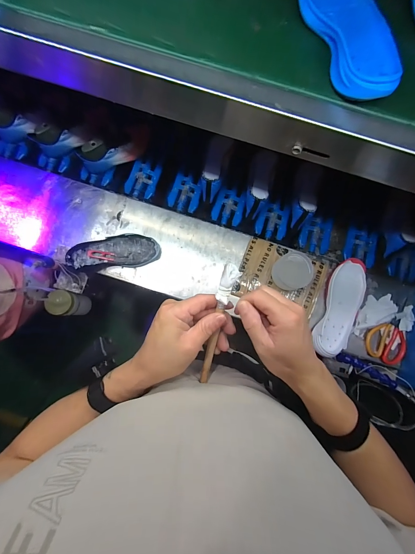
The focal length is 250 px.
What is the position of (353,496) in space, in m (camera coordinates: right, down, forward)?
(0.143, 0.214, 0.243)

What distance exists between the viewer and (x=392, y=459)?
30.5cm

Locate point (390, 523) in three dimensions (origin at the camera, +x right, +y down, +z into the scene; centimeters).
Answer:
(18.4, 24.8, 25.0)

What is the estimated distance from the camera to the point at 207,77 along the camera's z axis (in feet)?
1.19

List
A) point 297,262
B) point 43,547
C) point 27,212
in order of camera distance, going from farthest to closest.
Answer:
point 27,212, point 297,262, point 43,547

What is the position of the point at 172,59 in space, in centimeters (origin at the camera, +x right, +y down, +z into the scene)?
(-5.1, -31.9, 36.6)

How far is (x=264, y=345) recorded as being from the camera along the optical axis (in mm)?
287

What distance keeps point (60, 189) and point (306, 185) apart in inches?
28.50

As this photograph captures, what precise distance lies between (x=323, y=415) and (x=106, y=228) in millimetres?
682

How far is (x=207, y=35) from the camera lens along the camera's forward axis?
0.38 meters

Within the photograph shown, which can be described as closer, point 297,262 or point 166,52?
point 166,52

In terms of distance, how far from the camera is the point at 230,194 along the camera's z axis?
0.79 metres

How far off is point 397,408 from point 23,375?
1788 millimetres

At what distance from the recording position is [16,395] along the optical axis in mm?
1461

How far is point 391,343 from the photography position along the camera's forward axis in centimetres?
71.1

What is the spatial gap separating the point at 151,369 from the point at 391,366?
0.73 m

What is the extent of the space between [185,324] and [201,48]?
0.41 meters

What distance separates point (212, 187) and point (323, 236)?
381 mm

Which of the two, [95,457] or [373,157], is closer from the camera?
[95,457]

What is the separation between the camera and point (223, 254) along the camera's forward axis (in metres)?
0.72

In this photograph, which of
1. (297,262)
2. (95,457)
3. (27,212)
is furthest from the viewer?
(27,212)

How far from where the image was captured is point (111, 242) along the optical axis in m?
0.71
